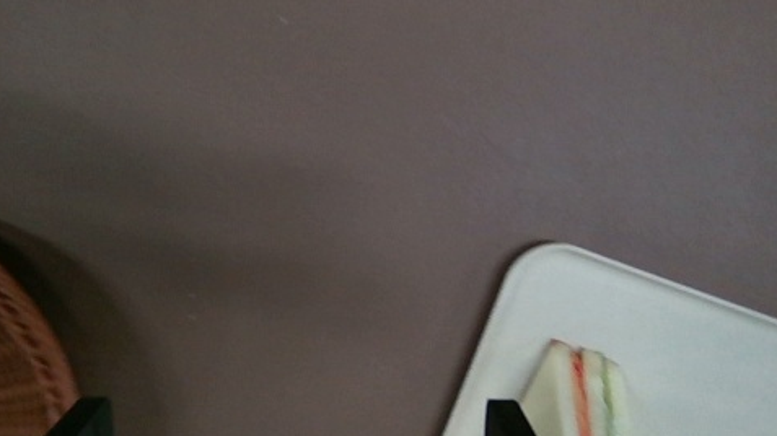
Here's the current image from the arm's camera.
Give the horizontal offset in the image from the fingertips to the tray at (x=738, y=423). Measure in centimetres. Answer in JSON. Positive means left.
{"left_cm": -26}

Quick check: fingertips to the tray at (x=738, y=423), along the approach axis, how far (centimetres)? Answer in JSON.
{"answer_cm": 22}

